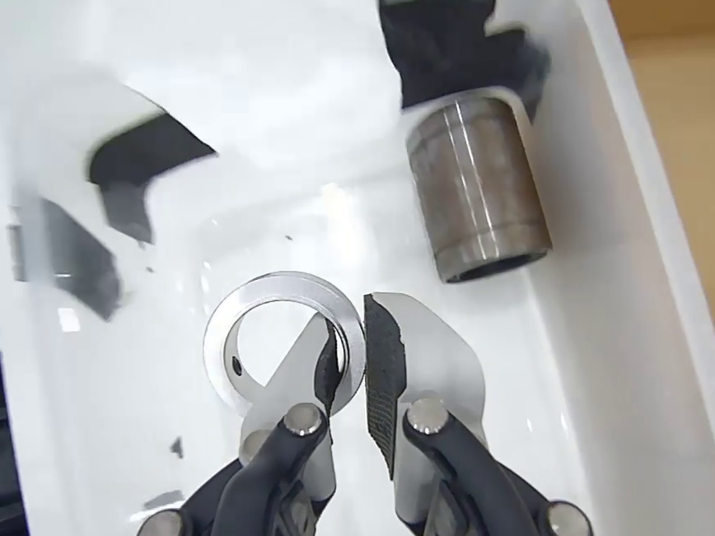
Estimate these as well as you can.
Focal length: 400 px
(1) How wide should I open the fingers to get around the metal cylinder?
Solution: Around 1.9 in across.
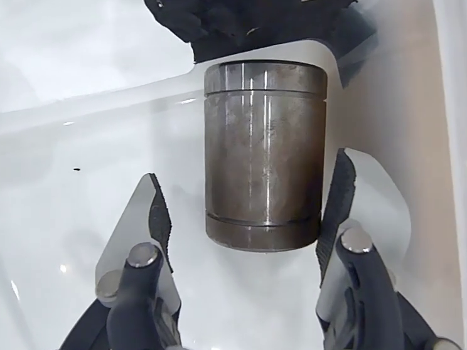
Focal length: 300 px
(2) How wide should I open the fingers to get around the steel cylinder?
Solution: Around 1.8 in across.
